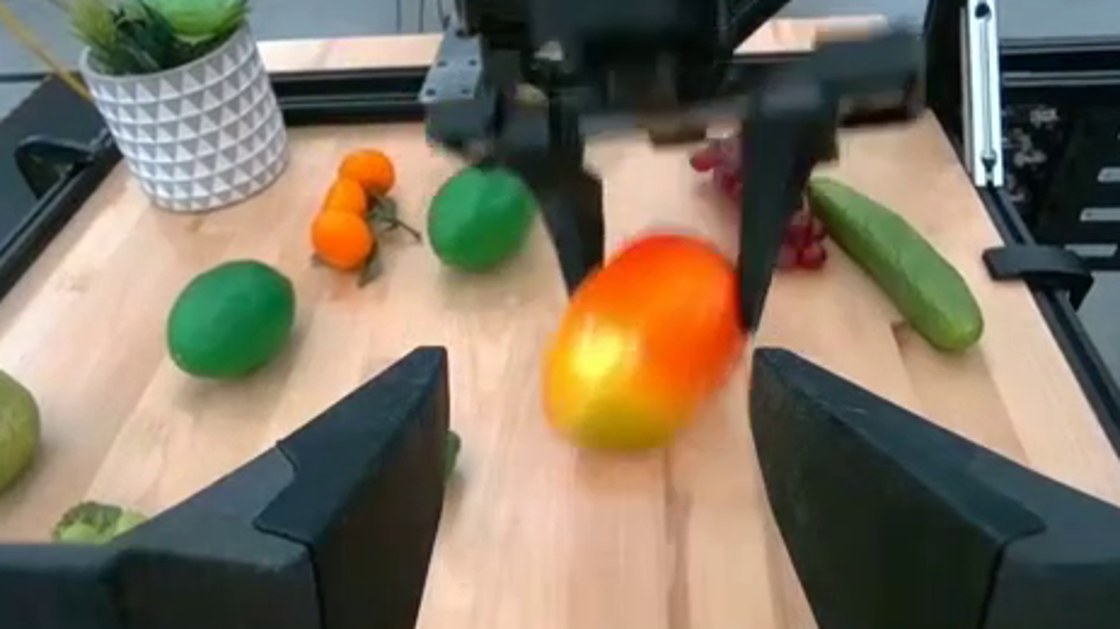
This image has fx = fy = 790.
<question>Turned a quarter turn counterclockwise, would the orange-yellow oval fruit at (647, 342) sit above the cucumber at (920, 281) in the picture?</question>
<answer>no</answer>
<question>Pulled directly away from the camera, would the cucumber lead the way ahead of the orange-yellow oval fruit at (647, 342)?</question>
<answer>yes</answer>
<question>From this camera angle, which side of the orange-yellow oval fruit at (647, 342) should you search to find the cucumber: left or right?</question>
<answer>right</answer>
